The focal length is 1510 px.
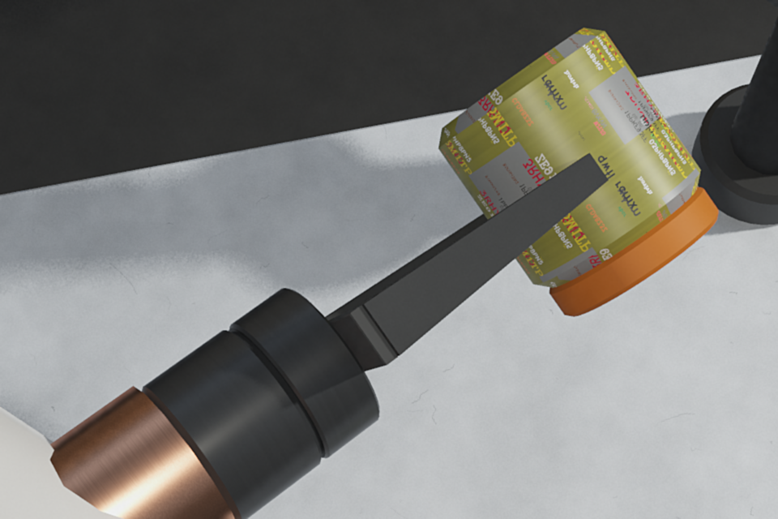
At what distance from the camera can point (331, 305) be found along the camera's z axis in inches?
33.74

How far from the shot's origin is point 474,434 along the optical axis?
826mm

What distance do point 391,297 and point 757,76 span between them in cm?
33.8

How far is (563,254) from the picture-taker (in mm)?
597

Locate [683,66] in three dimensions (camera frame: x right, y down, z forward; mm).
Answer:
(353, -231, 1812)

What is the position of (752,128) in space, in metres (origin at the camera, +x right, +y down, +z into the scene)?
(0.197, -0.071, 0.820)

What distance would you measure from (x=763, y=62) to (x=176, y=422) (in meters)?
0.392

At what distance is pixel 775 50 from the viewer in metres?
0.758

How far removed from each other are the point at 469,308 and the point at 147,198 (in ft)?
0.653

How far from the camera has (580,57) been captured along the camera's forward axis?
1.938 ft

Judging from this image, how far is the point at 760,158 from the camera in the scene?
836mm

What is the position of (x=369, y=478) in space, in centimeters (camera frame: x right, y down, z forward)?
(-1.1, 11.8, 81.7)

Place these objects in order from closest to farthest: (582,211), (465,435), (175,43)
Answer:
(582,211) → (465,435) → (175,43)

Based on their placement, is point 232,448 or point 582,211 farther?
point 582,211

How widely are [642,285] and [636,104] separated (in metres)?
0.276

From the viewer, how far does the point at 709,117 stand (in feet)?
2.837

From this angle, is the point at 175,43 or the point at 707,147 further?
the point at 175,43

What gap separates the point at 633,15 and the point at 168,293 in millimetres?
1114

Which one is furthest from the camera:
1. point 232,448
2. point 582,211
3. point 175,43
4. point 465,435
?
point 175,43

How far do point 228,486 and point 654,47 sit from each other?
1.375 m

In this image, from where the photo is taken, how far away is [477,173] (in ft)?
1.987

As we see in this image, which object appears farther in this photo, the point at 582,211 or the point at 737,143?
the point at 737,143

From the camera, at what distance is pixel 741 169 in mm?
850
